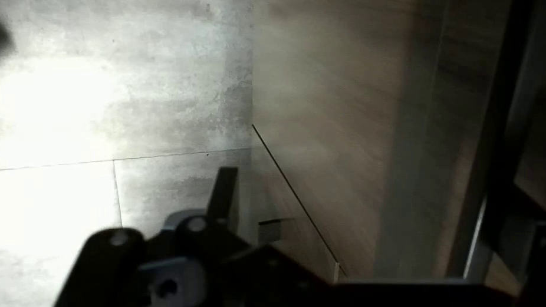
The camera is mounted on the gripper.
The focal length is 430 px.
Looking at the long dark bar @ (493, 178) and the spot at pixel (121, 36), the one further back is the spot at pixel (121, 36).
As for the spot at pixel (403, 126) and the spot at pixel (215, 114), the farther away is the spot at pixel (215, 114).
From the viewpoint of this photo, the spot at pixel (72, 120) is 821 millimeters away.
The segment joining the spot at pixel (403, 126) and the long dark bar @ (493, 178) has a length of 172 millimeters.
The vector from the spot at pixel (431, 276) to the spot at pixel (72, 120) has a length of 729 millimeters.
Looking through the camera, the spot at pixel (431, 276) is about 302 millimeters away.
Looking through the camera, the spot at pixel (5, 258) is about 904 millimeters away.
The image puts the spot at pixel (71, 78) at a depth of 788 millimeters.
